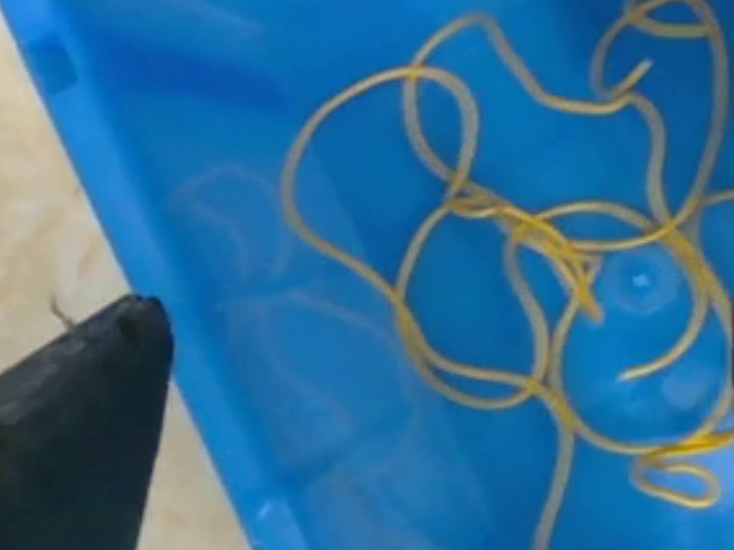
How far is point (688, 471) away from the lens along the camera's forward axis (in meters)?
0.287

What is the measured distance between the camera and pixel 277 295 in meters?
0.240

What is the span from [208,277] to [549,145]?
115 mm

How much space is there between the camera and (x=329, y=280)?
271mm

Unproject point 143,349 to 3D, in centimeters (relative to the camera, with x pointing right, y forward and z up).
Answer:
(-2.6, 13.7, -0.9)

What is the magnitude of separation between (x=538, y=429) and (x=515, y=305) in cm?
3.3

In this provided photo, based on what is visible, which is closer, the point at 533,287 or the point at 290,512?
the point at 290,512

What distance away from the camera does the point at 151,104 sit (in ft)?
0.745

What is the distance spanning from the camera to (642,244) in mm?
286

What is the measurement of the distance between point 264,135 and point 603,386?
4.27 inches

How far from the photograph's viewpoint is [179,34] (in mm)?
255

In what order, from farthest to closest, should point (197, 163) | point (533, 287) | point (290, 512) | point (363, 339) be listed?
point (533, 287)
point (363, 339)
point (197, 163)
point (290, 512)

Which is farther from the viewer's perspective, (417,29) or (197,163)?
(417,29)

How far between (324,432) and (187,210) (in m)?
0.052

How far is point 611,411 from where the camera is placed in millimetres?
291

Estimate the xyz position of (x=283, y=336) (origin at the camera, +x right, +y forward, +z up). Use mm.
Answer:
(-17, 235, -12)

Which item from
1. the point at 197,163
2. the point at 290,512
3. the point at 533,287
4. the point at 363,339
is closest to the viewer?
the point at 290,512

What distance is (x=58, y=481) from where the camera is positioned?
110mm

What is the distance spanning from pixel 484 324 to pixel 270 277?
78 millimetres

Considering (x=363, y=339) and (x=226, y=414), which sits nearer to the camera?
(x=226, y=414)

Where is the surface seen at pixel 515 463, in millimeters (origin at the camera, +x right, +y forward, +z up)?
(39, 296, -49)

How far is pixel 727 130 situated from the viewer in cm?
27.9

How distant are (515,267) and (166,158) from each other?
0.109 meters
